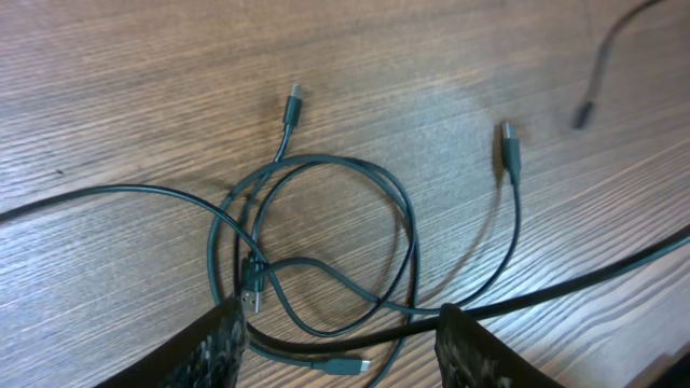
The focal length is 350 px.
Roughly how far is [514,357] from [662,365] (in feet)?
1.482

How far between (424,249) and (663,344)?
12.66 inches

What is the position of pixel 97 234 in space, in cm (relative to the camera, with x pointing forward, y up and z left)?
(18.0, -2.0, 12.9)

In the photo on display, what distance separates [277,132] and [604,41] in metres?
0.315

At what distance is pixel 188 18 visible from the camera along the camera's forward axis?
0.632ft

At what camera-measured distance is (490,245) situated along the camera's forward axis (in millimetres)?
275

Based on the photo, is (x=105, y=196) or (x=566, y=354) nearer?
(x=105, y=196)

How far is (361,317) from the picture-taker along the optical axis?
0.235 meters

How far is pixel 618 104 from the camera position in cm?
32.7

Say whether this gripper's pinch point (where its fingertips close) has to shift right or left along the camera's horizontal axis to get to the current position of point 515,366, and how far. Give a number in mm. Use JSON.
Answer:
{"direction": "right", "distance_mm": 31}

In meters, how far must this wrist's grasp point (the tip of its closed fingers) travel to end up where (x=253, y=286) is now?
0.123

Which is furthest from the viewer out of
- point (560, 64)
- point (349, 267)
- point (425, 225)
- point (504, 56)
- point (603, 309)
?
point (603, 309)

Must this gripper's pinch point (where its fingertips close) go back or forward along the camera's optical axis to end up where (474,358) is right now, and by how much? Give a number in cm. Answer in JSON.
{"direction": "back", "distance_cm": 2.6}

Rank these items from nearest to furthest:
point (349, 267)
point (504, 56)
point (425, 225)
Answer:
point (349, 267) → point (425, 225) → point (504, 56)

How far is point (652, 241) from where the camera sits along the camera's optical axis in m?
0.352

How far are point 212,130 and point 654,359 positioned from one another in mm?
476

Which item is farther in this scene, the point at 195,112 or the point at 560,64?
the point at 560,64

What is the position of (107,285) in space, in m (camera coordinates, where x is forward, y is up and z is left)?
(0.182, -0.047, 0.125)

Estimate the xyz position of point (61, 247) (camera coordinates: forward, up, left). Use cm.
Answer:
(17.4, -2.6, 14.3)

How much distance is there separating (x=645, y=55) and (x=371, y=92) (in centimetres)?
30.3

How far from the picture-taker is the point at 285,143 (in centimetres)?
21.1

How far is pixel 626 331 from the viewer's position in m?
0.342

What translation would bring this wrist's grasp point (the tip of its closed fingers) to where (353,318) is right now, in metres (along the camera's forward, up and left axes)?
(0.139, -0.049, -0.006)

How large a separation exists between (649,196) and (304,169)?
0.357m

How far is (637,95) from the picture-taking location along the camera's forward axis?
337 millimetres

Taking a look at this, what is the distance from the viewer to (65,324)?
6.92 inches

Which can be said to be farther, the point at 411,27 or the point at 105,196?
the point at 411,27
